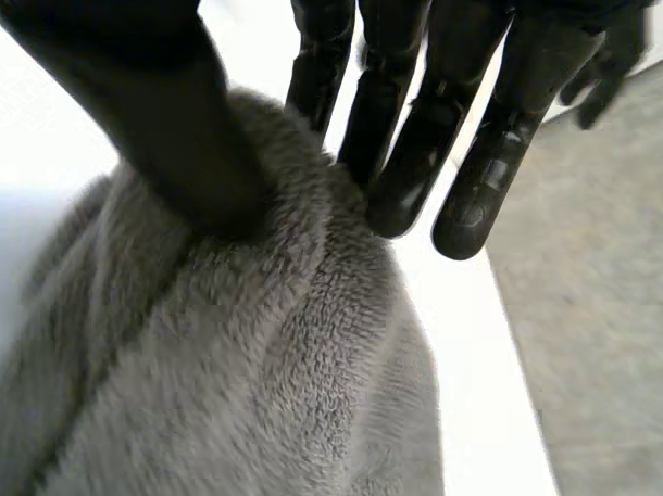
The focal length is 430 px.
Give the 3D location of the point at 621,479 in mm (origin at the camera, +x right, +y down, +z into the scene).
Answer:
(369, 295, 541)

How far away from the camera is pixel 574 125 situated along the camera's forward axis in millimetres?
803

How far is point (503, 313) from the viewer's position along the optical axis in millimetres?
724

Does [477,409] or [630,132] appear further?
[630,132]

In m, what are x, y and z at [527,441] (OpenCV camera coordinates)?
(0.257, 0.254, 0.558)

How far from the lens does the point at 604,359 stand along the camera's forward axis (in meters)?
0.61

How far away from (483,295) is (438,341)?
0.24 m

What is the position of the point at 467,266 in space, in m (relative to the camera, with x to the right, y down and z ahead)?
(0.211, 0.029, 0.664)

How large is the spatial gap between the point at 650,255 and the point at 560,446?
0.31m

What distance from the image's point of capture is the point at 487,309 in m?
0.65

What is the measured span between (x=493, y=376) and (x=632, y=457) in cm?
20.1

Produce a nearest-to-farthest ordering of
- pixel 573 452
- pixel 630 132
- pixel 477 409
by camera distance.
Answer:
1. pixel 477 409
2. pixel 573 452
3. pixel 630 132

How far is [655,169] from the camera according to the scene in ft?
2.21

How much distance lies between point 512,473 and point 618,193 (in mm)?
488

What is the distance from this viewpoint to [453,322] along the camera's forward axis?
20.12 inches

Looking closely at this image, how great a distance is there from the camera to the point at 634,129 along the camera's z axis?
0.72 m

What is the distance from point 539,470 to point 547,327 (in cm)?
21.9

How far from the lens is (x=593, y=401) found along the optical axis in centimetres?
59.5

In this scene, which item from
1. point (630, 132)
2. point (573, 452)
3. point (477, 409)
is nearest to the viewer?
point (477, 409)

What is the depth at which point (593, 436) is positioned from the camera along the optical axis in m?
0.58

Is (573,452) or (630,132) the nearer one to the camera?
(573,452)

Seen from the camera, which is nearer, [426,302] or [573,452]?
[426,302]

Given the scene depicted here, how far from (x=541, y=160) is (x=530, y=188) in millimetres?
62
